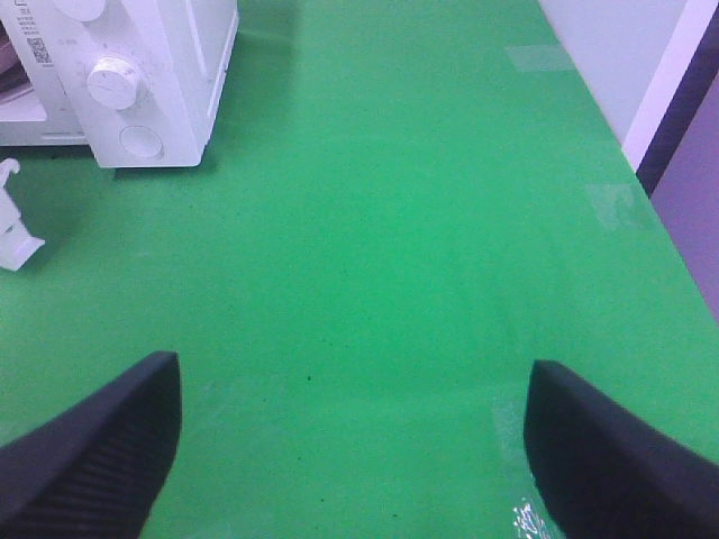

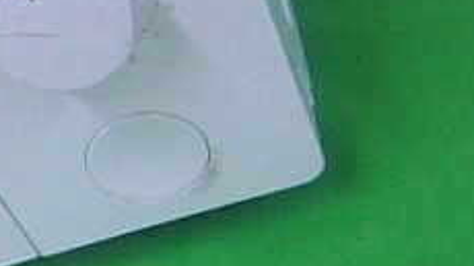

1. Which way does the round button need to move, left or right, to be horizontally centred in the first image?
right
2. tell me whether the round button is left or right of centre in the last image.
left
